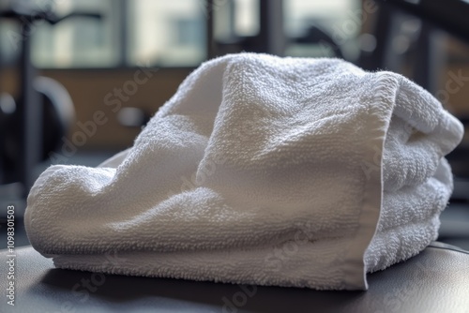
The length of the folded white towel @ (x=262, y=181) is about 320 millimetres.
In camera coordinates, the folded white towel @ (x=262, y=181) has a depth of 720 millimetres.
